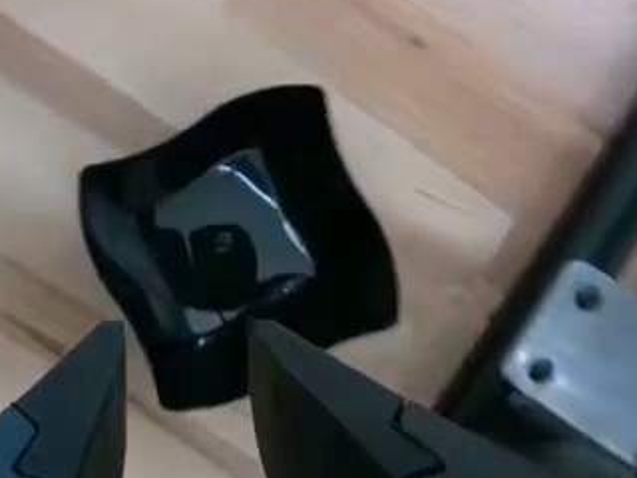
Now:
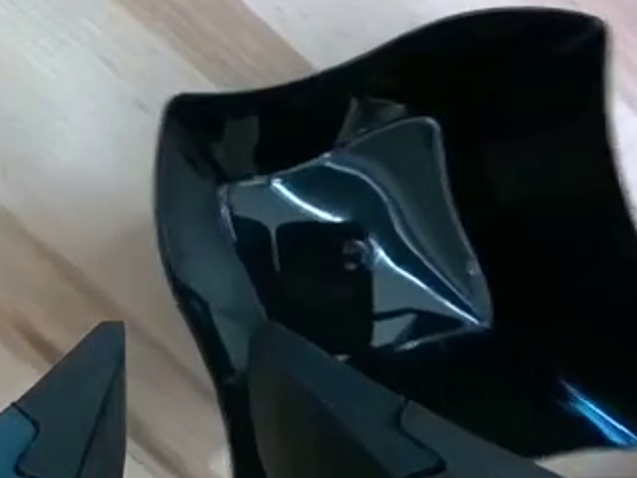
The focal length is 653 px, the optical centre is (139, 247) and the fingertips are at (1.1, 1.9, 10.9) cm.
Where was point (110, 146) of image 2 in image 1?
[52, 194]
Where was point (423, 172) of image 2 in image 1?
[259, 182]
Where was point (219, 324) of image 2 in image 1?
[152, 303]
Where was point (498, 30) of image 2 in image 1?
[267, 100]
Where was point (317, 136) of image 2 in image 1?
[183, 172]
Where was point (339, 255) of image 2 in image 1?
[213, 244]
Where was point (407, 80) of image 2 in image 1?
[233, 127]
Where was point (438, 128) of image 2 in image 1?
[260, 154]
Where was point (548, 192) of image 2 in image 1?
[325, 184]
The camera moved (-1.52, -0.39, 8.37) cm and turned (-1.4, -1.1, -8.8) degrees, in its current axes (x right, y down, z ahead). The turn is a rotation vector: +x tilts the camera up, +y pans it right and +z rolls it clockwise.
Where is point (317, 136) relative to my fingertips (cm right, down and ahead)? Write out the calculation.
Same point in image 1: (183, 172)
Lens distortion: small
Corrected for the turn = (183, 172) rotated by (1.4, 1.1, 8.8) degrees = (208, 164)
Shift in x = 208 − 317 = -109 px
Pixels from centre = 208 − 139 = 69 px
Depth = (focal length × move right − pixels from centre × move ahead) ÷ shift = (653 × (-1.52) − 69 × 8.37) ÷ (-109) = (-992.56 − 577.53) ÷ (-109) = -1570.09 ÷ (-109) = 14.4 cm
Right of the camera = (x − centre x) × depth ÷ focal length = (317 − 139) × 14.4 ÷ 653 = 3.9 cm
Down from the camera = (y − centre y) × depth ÷ focal length = (136 − 247) × 14.4 ÷ 653 = -2.4 cm
From the fingertips = (right, down, depth) − fingertips = (3.9, -2.4, 14.4) − (1.1, 1.9, 10.9) = (2.8, -4.3, 3.5) cm
Would the fingertips close on that exact spot? no
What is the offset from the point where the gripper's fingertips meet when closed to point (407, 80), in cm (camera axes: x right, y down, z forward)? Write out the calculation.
Same point in image 1: (233, 127)
Lens distortion: small
Corrected for the turn = (233, 127) rotated by (1.4, 1.1, 8.8) degrees = (265, 127)
Shift in x = 265 − 407 = -142 px
Pixels from centre = 265 − 139 = 126 px
Depth = (focal length × move right − pixels from centre × move ahead) ÷ shift = (653 × (-1.52) − 126 × 8.37) ÷ (-142) = (-992.56 − 1054.62) ÷ (-142) = -2047.18 ÷ (-142) = 14.4 cm
Right of the camera = (x − centre x) × depth ÷ focal length = (407 − 139) × 14.4 ÷ 653 = 5.9 cm
Down from the camera = (y − centre y) × depth ÷ focal length = (80 − 247) × 14.4 ÷ 653 = -3.7 cm
From the fingertips = (right, down, depth) − fingertips = (5.9, -3.7, 14.4) − (1.1, 1.9, 10.9) = (4.8, -5.6, 3.5) cm
Would the fingertips close on that exact spot? no
